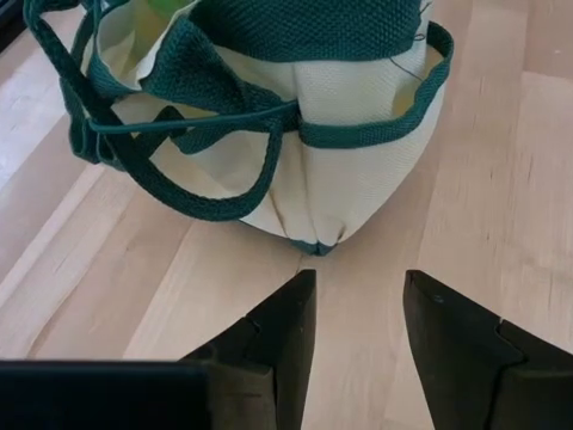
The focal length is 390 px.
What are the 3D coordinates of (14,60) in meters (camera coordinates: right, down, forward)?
(-0.229, -0.131, 0.350)

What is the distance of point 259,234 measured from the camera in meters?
0.240

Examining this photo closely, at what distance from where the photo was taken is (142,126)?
0.421 ft

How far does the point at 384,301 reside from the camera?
210mm

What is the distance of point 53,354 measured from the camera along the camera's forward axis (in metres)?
0.221

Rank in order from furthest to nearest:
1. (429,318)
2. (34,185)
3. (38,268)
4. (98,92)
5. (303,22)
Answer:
(34,185) > (38,268) > (98,92) > (303,22) > (429,318)

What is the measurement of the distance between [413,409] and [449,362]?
132 mm

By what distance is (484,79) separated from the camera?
28.0 cm

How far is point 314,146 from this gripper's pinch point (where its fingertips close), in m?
0.057

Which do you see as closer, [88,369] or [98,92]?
[88,369]

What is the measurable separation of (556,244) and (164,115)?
0.220 metres

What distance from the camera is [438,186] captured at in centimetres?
24.0

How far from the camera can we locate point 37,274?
24.6 cm

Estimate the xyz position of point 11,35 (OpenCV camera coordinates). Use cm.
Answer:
(-24.0, -15.8, 36.3)

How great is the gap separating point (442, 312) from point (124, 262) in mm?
211

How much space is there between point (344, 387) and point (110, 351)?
0.418ft

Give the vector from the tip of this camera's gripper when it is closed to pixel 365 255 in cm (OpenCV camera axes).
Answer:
(2.6, 0.3, 11.6)

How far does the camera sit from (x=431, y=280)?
94 mm

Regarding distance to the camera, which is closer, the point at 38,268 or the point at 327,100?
the point at 327,100

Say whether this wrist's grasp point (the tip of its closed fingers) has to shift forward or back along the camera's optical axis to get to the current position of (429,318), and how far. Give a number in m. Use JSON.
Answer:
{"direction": "back", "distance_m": 0.025}

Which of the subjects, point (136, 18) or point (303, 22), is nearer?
point (303, 22)

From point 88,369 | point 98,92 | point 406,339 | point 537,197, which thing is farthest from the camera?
point 537,197

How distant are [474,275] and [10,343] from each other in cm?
26.2

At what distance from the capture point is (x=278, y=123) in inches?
5.24

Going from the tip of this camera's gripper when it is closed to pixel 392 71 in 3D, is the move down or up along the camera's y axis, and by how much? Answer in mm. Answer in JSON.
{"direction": "up", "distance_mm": 65}

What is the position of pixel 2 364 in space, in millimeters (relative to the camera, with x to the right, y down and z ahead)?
(-26, 14, 38)

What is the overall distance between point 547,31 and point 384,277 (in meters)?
0.258
